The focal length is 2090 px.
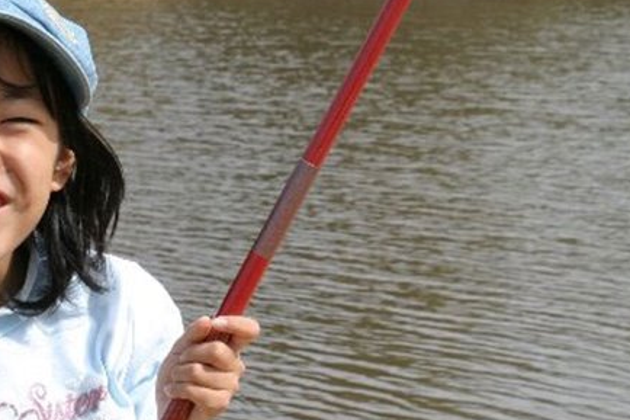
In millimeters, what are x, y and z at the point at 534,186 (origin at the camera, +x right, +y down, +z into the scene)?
(1270, -133, 12024)

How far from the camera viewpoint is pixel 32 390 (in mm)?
2319

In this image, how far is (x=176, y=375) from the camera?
7.31 feet

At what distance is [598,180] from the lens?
12310 mm

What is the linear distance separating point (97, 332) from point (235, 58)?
606 inches

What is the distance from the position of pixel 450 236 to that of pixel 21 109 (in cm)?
829

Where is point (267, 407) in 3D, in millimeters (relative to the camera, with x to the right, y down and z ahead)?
(-169, 713, 7592)

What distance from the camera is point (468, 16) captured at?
2233 centimetres

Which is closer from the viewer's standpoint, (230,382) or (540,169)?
(230,382)

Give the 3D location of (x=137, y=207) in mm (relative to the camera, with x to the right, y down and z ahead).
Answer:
(-931, -16, 11036)

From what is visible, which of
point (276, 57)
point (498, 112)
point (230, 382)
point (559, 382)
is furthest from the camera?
point (276, 57)

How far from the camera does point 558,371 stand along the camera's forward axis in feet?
26.8

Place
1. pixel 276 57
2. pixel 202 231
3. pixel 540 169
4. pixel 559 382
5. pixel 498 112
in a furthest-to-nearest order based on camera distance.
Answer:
pixel 276 57, pixel 498 112, pixel 540 169, pixel 202 231, pixel 559 382

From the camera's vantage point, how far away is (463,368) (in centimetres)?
815

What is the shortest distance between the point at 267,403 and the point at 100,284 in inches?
206

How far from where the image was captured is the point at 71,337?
2.38 meters

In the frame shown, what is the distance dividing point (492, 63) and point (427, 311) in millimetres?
9167

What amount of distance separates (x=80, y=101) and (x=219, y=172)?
9.75 m

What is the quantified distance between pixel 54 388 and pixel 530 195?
952cm

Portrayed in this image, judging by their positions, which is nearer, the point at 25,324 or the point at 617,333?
the point at 25,324

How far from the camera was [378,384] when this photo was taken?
25.9 feet

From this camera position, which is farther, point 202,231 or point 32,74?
point 202,231

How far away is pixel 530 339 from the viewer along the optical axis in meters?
8.62
